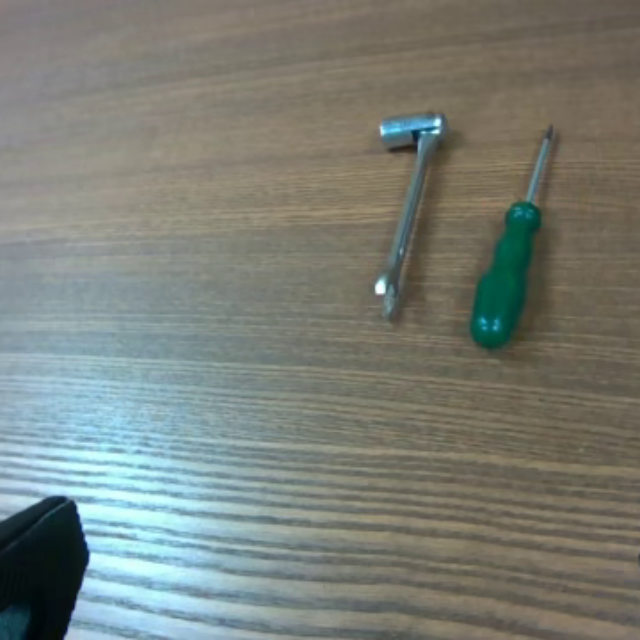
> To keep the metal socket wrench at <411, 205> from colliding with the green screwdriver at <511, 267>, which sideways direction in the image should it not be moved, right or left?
right
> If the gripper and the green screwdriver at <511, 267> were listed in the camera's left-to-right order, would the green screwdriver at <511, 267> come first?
no
